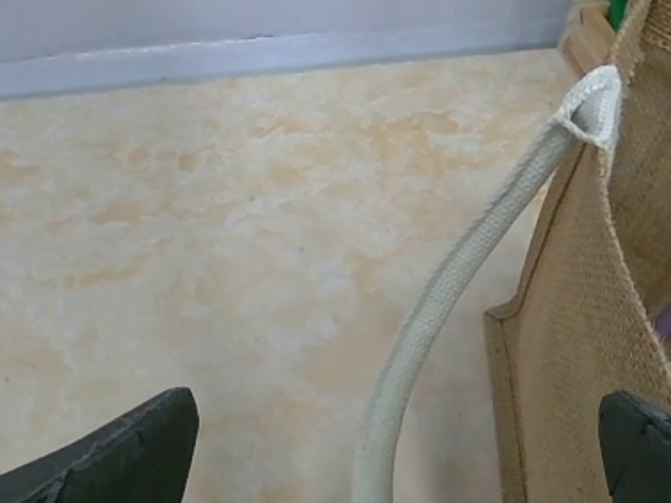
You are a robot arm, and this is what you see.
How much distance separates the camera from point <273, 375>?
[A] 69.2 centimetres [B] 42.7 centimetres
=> B
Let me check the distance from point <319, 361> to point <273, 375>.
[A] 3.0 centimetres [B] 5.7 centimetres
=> A
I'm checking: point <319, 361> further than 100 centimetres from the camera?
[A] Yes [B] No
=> B
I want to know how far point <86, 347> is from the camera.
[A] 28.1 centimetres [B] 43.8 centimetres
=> B
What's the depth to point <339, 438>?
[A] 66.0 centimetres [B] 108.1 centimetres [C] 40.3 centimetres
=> C
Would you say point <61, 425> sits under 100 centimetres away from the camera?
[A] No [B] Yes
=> B
